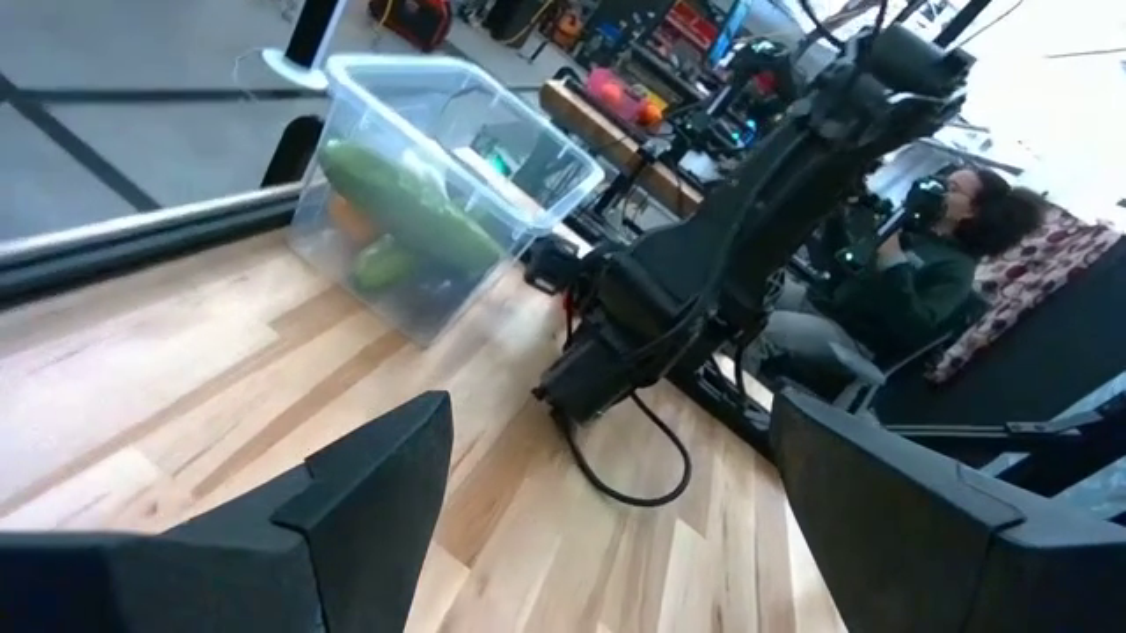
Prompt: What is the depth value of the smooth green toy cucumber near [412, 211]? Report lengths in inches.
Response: Approx. 15.7 inches

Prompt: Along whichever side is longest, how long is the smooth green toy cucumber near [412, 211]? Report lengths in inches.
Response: Approx. 5.6 inches

